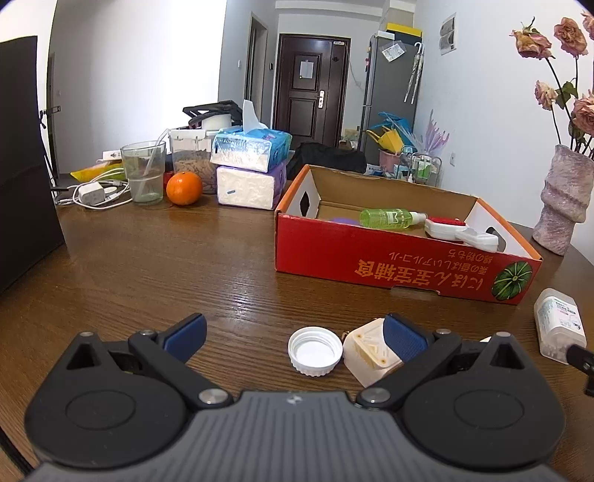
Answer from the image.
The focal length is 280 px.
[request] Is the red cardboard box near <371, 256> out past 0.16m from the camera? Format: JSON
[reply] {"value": true}
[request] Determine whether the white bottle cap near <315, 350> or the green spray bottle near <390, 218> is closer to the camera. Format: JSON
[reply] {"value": "white bottle cap"}
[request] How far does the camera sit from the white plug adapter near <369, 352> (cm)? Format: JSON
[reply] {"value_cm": 17.6}
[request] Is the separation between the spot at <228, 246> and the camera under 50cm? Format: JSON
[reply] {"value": true}
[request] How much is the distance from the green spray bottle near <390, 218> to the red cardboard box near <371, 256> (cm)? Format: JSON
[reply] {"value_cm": 15.7}
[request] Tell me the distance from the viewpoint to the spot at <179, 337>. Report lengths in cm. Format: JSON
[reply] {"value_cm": 10.3}
